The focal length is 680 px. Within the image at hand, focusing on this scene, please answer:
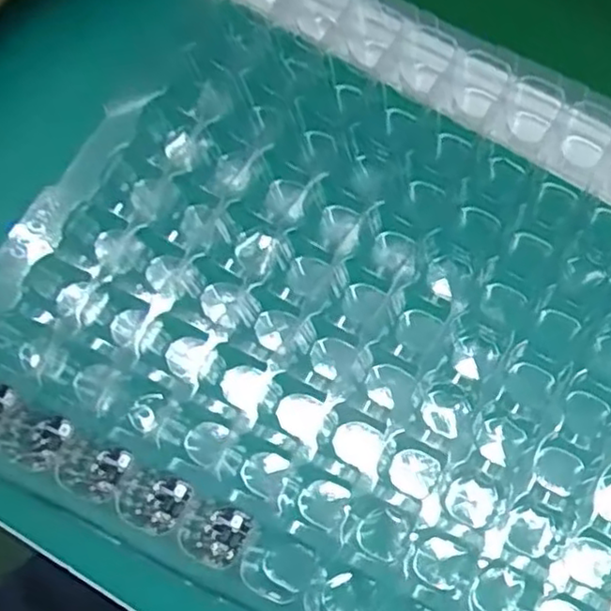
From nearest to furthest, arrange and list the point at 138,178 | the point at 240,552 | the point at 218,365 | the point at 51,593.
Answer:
the point at 240,552, the point at 218,365, the point at 138,178, the point at 51,593

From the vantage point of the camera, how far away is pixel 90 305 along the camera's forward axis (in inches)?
14.25

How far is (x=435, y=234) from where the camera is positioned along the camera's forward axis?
355 millimetres

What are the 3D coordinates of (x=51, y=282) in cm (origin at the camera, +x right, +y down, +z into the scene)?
(-11.7, -0.7, 36.7)

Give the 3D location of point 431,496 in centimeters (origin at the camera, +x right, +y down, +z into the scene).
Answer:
(5.9, 9.1, 30.9)

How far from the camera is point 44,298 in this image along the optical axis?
36.5 centimetres

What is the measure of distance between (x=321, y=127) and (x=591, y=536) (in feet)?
0.82

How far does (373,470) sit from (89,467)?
0.428 ft

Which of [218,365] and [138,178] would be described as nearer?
[218,365]

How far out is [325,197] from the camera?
1.192 ft

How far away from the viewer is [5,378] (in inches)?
13.79

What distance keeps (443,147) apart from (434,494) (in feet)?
0.62

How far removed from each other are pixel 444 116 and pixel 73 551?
0.928ft

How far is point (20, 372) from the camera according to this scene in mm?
350

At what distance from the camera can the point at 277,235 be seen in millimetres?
368

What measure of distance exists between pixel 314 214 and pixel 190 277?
0.07m

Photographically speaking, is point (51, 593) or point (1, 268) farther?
point (51, 593)

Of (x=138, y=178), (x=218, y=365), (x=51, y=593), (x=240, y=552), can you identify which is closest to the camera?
(x=240, y=552)

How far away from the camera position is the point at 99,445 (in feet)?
1.12

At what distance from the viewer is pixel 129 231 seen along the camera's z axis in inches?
14.54

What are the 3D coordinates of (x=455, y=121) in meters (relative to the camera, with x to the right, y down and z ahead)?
(0.082, -0.096, 0.370)

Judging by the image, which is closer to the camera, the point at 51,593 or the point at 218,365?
the point at 218,365

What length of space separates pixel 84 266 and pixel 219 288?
6.4cm
